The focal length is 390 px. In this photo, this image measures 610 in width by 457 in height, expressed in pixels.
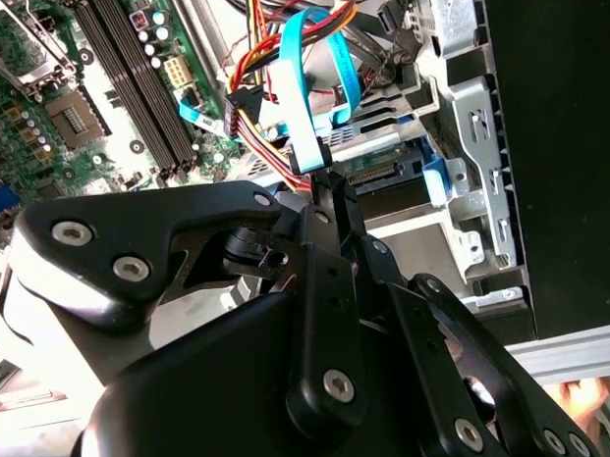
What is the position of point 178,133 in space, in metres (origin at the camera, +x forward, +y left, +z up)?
(0.303, 0.100, 0.075)

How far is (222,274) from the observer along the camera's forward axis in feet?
0.372

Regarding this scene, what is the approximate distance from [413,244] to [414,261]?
2.3 cm

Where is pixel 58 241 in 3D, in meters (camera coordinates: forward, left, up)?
(0.070, 0.045, -0.002)

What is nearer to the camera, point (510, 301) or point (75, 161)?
point (510, 301)

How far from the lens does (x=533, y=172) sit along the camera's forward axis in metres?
0.138

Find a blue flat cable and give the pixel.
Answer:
(300, 79)

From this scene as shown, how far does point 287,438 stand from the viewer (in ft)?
0.203

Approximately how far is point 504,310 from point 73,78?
12.96 inches

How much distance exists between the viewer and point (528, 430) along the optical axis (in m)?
0.082

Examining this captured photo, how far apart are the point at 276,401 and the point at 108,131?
1.025 feet

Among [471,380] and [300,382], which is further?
[471,380]

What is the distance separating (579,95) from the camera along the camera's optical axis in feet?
0.409

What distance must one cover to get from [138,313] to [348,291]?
0.149 ft

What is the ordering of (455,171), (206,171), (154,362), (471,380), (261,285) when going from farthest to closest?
(206,171)
(455,171)
(261,285)
(471,380)
(154,362)

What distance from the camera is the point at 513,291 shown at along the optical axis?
17.1 centimetres

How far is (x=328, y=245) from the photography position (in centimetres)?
11.2

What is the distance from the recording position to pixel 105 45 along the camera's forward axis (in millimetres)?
275
